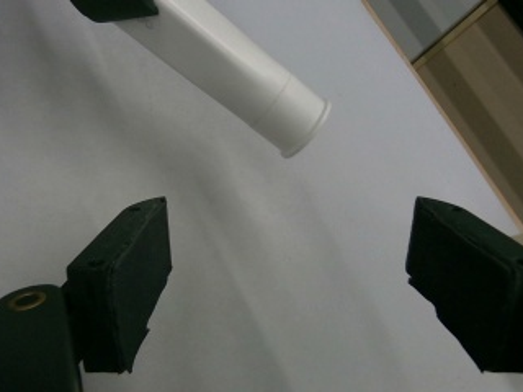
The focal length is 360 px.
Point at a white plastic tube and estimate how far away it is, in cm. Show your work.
Position in the image: (188, 35)
Opposite edges: (206, 91), (247, 38)
Size in pixels = √((247 − 206)² + (91 − 38)²) = 67 px
Actual size ≈ 2.2 cm
Depth = focal length × actual size / size in pixels = 360 × 2.2 / 67 = 11.8 cm
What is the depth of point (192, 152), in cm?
16.1
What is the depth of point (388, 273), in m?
0.199
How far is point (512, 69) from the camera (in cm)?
115.7
